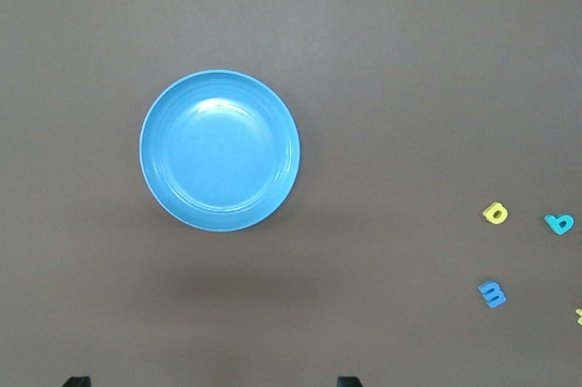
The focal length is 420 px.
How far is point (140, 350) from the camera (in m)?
0.612
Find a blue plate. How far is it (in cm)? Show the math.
Location: (219, 149)
Endpoints: (139, 150), (300, 150)
Apparent size = 300 - 139 = 161 px
Physical size: about 19.8 cm
Distance = focal length * physical size / apparent size = 420 * 19.8 / 161 = 51.7 cm
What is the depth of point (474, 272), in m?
0.568
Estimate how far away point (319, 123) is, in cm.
52.2
